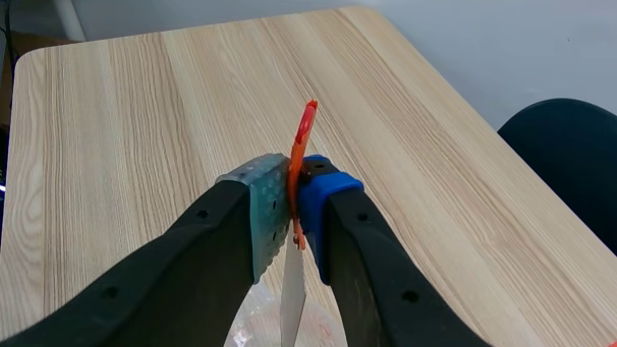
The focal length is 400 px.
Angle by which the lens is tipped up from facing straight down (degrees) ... 39°
